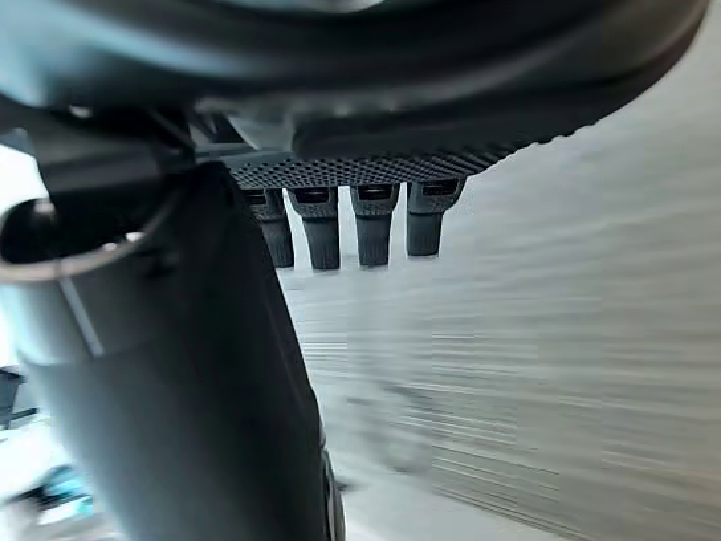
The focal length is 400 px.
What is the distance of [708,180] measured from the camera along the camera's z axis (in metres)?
0.228

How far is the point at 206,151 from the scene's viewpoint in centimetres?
6.0

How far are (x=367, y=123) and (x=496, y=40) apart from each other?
0.019 metres

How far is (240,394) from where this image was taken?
0.060 metres

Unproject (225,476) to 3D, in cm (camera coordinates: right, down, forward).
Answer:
(-2.1, 3.2, 6.0)

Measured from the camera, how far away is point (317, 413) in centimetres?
8.3

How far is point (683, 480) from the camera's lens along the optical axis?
0.231 metres

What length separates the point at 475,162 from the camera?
78mm

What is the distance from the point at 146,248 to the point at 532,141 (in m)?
0.058

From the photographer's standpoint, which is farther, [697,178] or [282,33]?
[697,178]

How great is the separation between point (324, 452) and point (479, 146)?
0.071m

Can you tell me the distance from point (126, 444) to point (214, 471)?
0.042ft

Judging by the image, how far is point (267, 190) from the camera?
0.092 meters

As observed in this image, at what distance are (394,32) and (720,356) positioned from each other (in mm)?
275

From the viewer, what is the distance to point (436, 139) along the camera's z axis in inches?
2.49

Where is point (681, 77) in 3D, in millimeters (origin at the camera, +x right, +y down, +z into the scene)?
(188, -112, 237)

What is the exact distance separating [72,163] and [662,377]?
302mm

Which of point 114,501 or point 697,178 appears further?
point 697,178

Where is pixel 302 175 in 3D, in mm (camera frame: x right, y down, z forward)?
(-12, -19, 80)

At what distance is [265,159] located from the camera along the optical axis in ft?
0.225
